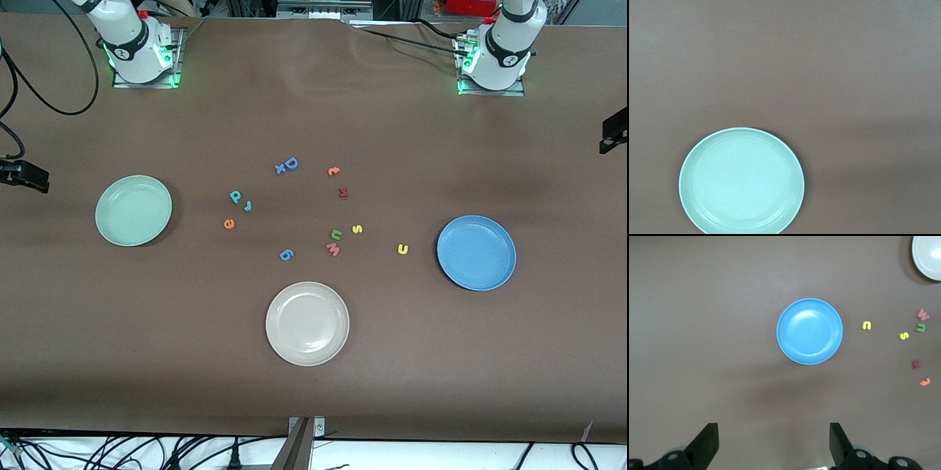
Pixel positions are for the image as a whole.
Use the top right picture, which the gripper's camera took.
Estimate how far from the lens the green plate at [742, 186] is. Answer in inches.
20.1 in

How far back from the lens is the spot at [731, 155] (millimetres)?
503 mm

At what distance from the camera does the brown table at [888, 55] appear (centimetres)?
49.5 cm

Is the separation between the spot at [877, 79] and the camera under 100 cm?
yes

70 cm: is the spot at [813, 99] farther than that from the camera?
no

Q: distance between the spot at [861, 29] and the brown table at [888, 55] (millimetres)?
58 mm

